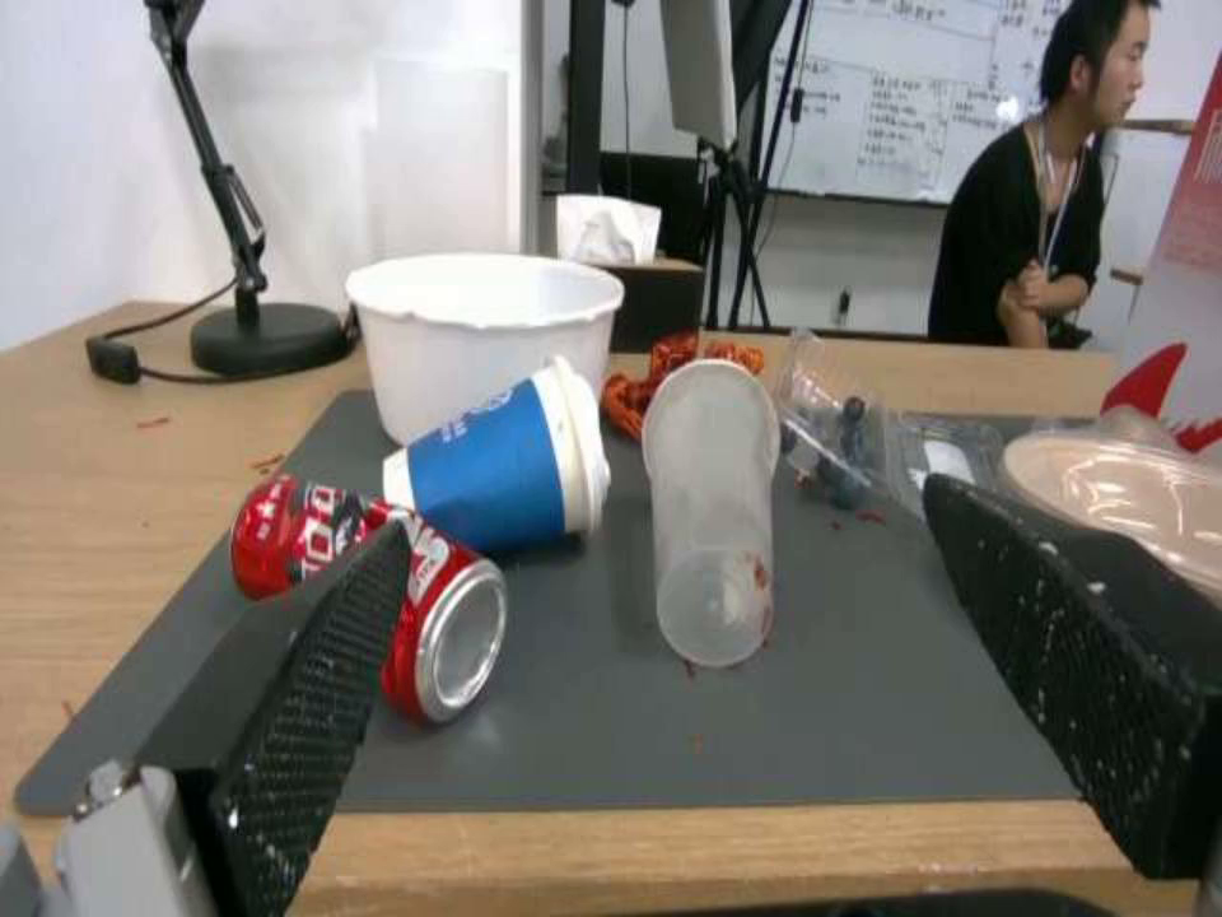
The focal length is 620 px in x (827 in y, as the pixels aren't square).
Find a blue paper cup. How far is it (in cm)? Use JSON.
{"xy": [511, 475], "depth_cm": 35.0}
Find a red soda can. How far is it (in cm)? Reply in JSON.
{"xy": [294, 524], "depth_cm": 29.2}
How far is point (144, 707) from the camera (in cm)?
27.6
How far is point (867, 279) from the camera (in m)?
2.927
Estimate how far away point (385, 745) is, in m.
0.265
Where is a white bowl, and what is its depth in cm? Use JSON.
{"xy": [456, 326], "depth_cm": 42.5}
